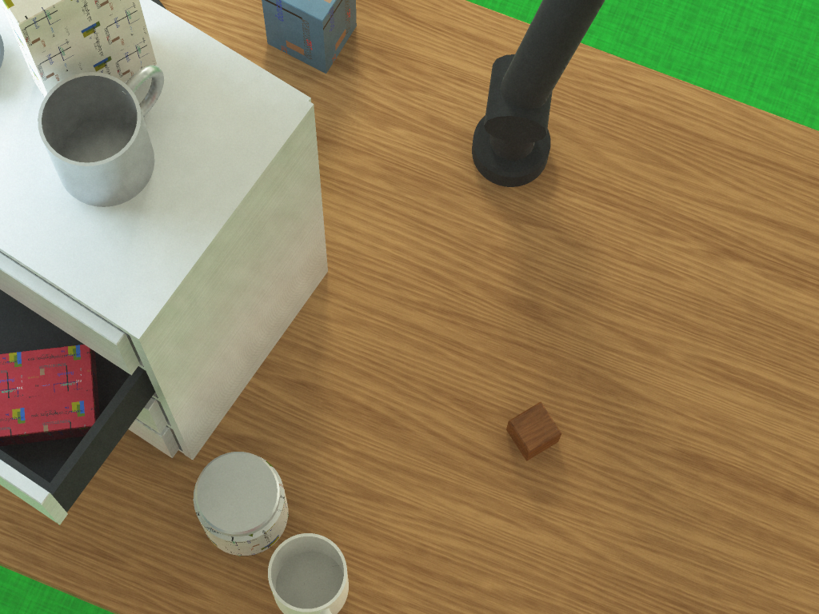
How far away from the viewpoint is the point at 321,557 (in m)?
1.73

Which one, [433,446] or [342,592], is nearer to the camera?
[342,592]

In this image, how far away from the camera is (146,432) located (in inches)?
66.84

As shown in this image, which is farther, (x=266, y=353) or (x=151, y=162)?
(x=266, y=353)

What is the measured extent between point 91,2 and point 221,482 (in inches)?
20.94

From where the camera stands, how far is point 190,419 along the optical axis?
1.66m

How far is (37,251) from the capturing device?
139.1 centimetres

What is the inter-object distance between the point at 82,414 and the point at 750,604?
691mm

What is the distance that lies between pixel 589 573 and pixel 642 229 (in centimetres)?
37.7

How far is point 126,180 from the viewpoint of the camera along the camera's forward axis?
137.1cm

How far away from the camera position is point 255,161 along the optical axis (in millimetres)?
1418

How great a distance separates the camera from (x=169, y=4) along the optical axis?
192.6 centimetres

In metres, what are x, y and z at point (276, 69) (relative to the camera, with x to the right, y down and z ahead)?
(-0.147, -0.262, 1.903)

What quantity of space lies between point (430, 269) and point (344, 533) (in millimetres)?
297

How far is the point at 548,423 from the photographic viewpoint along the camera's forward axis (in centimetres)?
174.0

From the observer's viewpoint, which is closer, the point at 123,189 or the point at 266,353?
the point at 123,189

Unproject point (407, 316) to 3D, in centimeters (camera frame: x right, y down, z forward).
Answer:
(-0.2, 1.1, 181.5)

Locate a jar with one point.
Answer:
(241,504)
